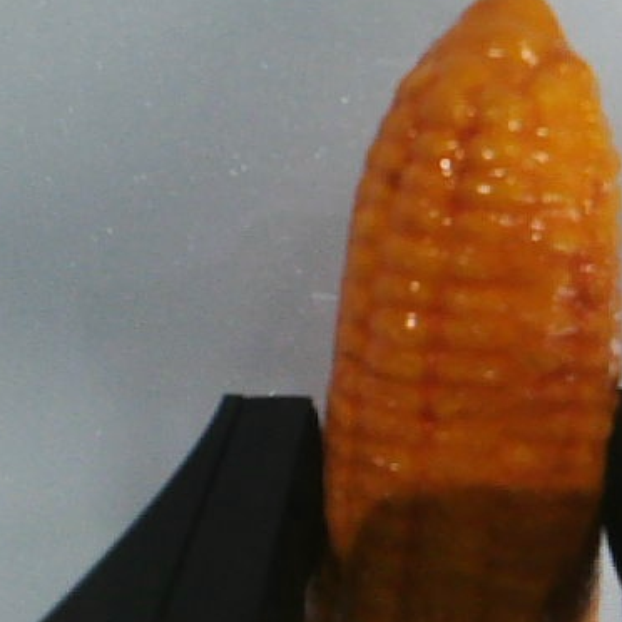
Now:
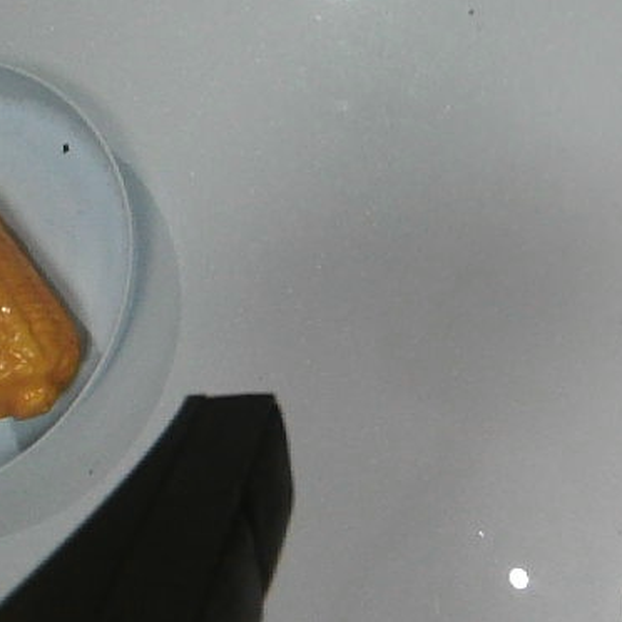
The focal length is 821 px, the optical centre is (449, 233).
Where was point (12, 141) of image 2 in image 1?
out of view
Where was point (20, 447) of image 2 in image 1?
out of view
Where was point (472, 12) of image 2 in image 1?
out of view
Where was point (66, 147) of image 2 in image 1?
out of view
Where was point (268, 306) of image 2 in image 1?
out of view
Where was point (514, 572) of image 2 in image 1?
out of view
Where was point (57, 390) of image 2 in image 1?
out of view
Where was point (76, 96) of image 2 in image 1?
out of view
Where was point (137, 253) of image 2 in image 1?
out of view
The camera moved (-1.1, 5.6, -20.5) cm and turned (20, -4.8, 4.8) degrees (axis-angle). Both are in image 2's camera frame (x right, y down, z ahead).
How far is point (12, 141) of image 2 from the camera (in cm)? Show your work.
In image 1: out of view, so can't triangulate
Depth: about 36.6 cm
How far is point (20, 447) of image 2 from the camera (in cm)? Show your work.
In image 1: out of view, so can't triangulate
Depth: about 34.0 cm
